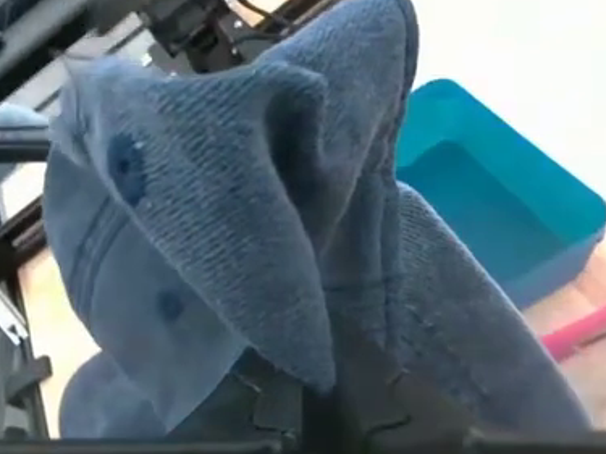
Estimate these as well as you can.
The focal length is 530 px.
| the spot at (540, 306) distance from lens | 38.8 cm. |
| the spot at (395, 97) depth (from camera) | 10.9 cm. |
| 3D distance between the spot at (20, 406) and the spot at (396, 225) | 55.1 cm. |
